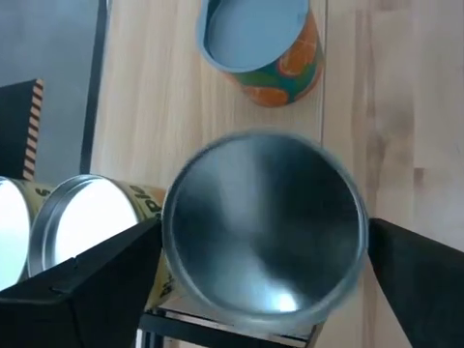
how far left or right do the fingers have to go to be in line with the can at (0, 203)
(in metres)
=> left: 0.139 metres
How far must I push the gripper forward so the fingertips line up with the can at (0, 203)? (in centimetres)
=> about 5.6 centimetres
